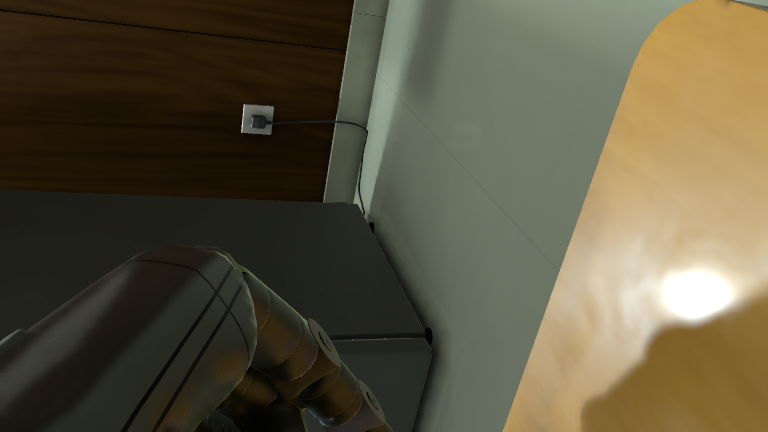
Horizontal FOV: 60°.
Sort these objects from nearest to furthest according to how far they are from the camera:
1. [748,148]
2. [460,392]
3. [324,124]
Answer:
[748,148], [460,392], [324,124]

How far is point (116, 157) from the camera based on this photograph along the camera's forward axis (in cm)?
180.9

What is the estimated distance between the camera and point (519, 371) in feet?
3.619

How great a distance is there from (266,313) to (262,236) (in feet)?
4.929

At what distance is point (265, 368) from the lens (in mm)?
162

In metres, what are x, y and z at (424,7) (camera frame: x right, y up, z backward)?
(0.095, 0.491, -1.557)

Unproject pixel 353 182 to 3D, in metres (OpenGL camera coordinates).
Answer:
(-0.094, 0.103, -2.033)

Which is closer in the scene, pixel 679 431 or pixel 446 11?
pixel 679 431

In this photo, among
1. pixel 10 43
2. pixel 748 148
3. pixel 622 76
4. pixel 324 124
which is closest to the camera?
pixel 748 148

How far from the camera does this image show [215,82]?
1.787 m

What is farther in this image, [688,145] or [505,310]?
[505,310]

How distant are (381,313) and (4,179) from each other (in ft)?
3.603

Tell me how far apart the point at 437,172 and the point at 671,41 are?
1.311 m

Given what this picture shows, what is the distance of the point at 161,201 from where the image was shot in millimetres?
1695

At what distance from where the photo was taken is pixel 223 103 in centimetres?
182.0

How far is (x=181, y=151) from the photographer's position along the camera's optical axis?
185.1 cm

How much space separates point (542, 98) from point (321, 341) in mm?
954

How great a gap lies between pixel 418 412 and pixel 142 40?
1.148 m

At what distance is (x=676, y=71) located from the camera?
14.3 cm

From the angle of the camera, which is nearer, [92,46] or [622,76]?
[622,76]

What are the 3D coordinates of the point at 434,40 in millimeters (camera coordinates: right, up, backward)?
(114, 396, -1493)

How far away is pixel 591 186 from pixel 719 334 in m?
0.052

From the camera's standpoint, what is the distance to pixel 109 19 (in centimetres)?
164.2
